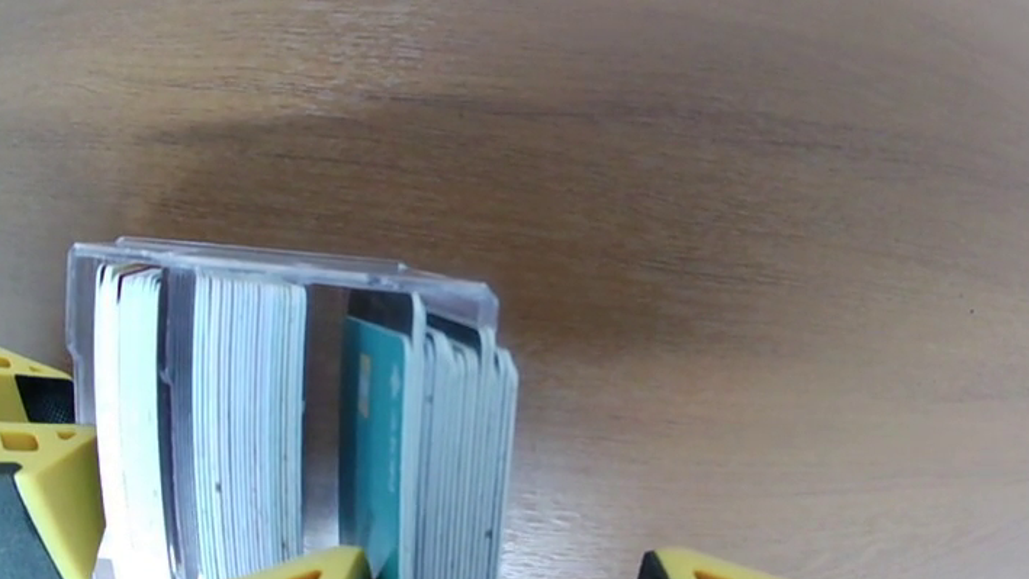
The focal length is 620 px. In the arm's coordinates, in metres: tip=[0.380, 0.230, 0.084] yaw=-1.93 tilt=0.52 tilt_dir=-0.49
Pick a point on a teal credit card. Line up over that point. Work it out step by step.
Teal credit card: at (379, 460)
Going straight down, the gripper lands at: (520, 441)
Error right in the picture ≈ -0.026 m
Error up in the picture ≈ 0.016 m (measured parallel to the ground, though from here the point appears below the landing spot)
Picture right, in the arm's axes = (cos(yaw), sin(yaw)) = (cos(-1.93), sin(-1.93)) = (-0.352, -0.936)
Picture up, in the arm's axes = (-sin(yaw), cos(yaw)) = (0.936, -0.352)
Move = error right * picture right + error up * picture up = -0.026 * (-0.352, -0.936) + 0.016 * (0.936, -0.352) = (0.024, 0.019) m
Target = tip + move = (0.380, 0.230) + (0.024, 0.019) = (0.404, 0.249) m
Length of the move = sqrt(0.024^2 + 0.019^2) = 0.031 m
Lined up before moving (within 0.02 m)? 0.031 >= 0.02, so no
